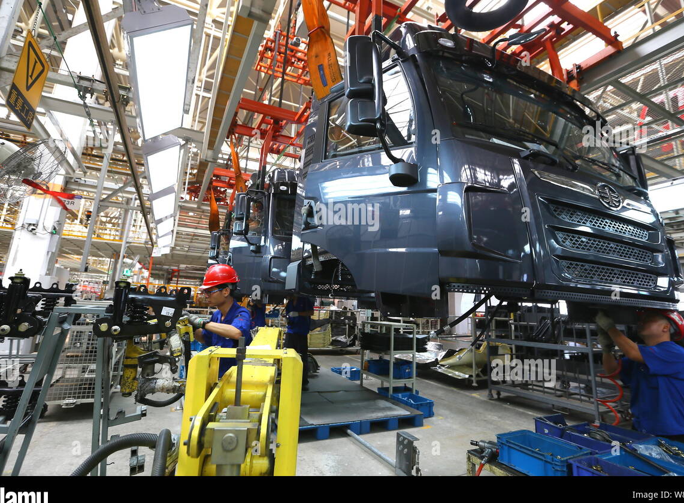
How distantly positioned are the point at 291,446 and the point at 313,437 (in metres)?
2.60

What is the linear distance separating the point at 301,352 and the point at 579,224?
4566 millimetres

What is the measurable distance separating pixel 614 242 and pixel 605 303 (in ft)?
1.52

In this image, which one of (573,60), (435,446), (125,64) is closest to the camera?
(435,446)

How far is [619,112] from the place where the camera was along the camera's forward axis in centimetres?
623

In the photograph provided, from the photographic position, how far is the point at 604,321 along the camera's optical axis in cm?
267

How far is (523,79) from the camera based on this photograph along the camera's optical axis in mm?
2989

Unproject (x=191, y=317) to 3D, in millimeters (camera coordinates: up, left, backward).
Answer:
(-548, 1250, -2894)

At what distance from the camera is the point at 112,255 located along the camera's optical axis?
14282 mm

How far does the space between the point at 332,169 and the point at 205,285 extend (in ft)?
5.33

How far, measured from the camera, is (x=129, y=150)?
4.81 metres

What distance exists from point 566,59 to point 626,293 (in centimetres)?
668

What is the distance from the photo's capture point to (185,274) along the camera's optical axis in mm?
24218

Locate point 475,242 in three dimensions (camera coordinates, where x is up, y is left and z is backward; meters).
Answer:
(0.06, -0.82, -2.09)

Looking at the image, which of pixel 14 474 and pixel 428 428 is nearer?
pixel 14 474

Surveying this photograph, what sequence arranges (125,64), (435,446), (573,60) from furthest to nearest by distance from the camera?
(125,64)
(573,60)
(435,446)

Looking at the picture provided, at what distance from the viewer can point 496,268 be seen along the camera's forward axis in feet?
6.86

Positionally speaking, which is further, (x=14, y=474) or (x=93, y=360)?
(x=93, y=360)

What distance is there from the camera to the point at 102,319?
2.19 meters

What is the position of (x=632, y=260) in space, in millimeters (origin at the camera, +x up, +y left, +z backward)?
(-68, -2192, -2568)

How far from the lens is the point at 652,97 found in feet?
18.3

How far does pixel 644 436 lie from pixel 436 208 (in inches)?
93.6

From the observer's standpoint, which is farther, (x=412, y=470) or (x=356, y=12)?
(x=356, y=12)
